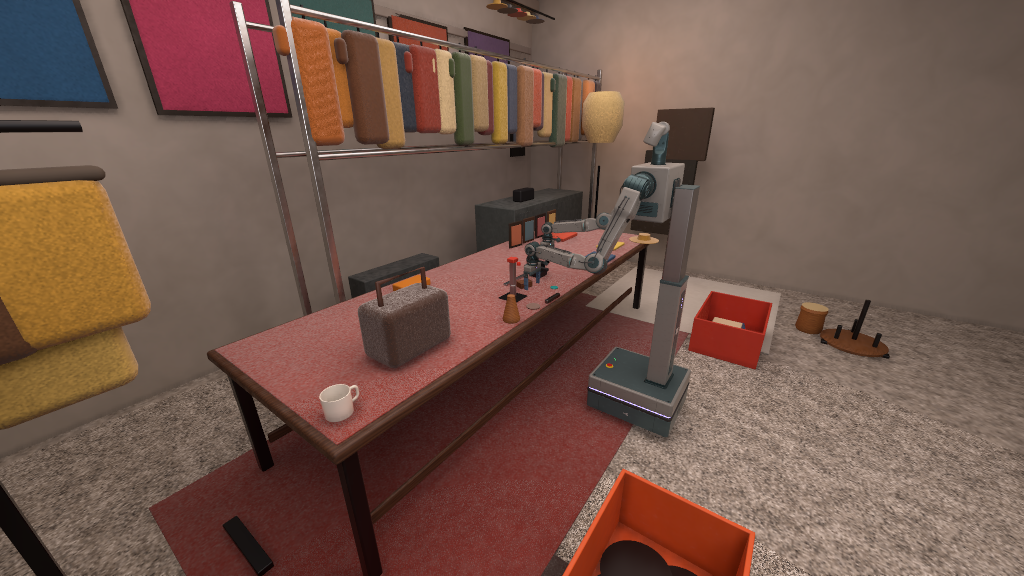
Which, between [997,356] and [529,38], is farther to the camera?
[529,38]

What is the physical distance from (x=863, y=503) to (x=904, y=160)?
3287 mm

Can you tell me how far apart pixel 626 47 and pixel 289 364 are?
4.821 m

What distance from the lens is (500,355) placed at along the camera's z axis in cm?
308.8

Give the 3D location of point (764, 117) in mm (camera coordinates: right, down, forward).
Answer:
(2597, -1753, 3960)

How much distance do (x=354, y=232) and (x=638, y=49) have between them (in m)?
3.778

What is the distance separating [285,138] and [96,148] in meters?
1.064

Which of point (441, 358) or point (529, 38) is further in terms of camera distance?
point (529, 38)

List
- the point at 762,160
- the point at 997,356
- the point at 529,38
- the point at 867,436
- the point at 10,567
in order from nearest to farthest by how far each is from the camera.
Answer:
the point at 10,567
the point at 867,436
the point at 997,356
the point at 762,160
the point at 529,38

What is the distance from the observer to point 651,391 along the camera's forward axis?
88.57 inches

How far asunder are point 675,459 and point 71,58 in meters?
3.883

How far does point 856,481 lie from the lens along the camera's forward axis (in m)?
1.970

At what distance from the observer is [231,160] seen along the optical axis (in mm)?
2740

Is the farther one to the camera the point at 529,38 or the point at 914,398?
the point at 529,38

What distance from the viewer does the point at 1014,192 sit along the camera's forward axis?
10.373 ft

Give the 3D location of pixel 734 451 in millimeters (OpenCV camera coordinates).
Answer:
(1248, 917, 2161)

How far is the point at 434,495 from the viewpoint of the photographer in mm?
1904

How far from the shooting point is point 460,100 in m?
2.895

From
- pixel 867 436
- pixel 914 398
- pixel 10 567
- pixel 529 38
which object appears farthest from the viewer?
pixel 529 38

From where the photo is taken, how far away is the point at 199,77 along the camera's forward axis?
2.470 m

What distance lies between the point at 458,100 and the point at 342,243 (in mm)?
1676

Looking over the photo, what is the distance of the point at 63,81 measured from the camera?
203.3 centimetres

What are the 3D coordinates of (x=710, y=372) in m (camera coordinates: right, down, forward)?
(1.476, 0.629, 2.864)
